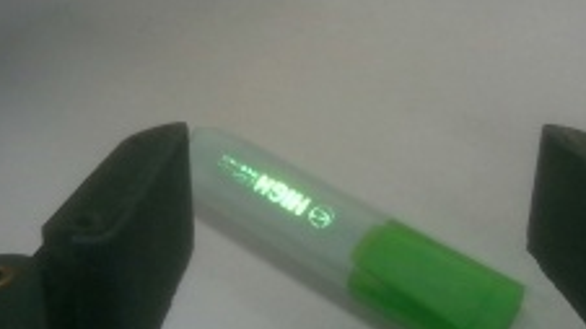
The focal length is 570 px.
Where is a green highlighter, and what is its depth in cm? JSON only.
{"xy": [449, 299], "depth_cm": 13.8}
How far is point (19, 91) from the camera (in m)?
0.26
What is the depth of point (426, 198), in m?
0.18
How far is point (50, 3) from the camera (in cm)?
31.1
